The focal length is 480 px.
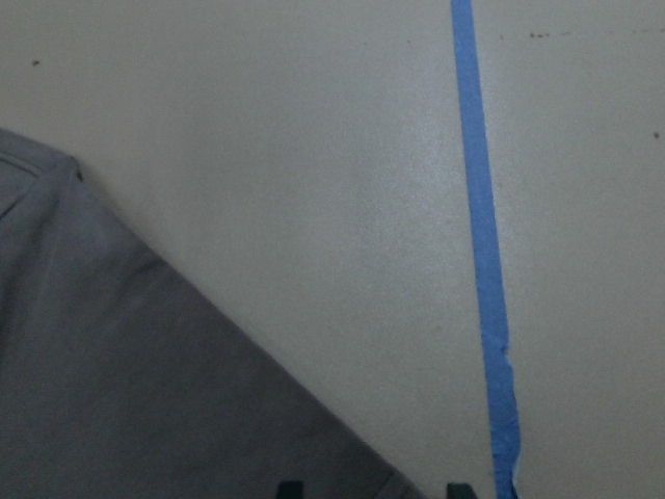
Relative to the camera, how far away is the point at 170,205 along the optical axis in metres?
0.209

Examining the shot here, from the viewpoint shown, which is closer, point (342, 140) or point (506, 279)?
point (506, 279)

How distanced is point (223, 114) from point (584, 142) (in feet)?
0.528

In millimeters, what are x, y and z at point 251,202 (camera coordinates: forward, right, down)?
(207, -35, -20)

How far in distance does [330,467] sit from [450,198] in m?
0.114

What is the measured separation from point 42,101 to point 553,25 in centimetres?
25.2

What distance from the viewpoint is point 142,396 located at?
0.179 m

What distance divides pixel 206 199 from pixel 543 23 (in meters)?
0.181

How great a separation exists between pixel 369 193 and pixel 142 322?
106 millimetres

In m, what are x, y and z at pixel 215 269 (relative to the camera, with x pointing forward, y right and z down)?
(0.197, -0.048, 0.009)

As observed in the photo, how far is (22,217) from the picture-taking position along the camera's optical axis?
0.210 meters

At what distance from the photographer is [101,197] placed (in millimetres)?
214

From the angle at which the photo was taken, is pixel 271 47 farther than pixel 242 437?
Yes

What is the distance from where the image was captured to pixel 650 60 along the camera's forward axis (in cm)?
21.9

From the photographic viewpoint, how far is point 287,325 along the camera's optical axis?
186mm

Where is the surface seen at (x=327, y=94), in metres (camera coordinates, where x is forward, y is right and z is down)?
(0.225, -0.003, -0.072)

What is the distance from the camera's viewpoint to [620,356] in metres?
0.172

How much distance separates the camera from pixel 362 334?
0.598ft

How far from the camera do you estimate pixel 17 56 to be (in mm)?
249

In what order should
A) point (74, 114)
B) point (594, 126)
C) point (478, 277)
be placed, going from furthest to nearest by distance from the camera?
point (74, 114) → point (594, 126) → point (478, 277)

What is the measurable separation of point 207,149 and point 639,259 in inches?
7.30

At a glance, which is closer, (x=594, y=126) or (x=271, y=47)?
(x=594, y=126)

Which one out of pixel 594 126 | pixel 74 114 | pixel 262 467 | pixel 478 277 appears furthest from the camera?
pixel 74 114
